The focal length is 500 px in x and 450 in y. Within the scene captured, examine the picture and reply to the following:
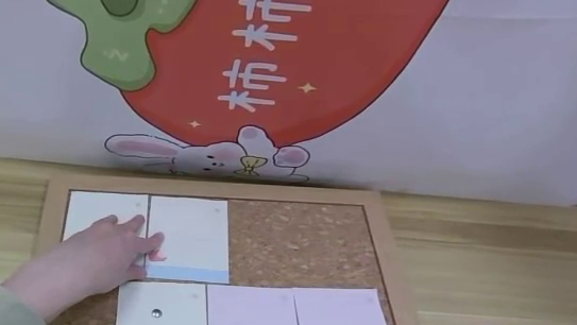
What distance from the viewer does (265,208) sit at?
600 millimetres

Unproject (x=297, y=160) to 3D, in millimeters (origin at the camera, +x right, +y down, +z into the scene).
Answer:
(8, -2, 597)

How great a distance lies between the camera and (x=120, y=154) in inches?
22.10

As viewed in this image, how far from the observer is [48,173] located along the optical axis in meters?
0.554

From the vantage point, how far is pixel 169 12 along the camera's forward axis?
1.461 ft

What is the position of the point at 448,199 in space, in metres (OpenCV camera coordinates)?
(0.196, 0.056, 0.708)

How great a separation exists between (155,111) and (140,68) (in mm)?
58

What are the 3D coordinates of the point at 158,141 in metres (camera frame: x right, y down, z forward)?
(-0.141, -0.029, 0.551)

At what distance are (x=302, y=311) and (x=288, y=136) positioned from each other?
0.680ft

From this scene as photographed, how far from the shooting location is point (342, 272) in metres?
0.558

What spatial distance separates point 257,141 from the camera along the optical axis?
568 millimetres

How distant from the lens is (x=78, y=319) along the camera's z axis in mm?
433

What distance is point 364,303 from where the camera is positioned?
534mm

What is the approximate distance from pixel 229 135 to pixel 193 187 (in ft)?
0.312

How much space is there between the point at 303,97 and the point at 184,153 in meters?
0.145

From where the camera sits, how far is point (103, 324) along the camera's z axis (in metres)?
0.437
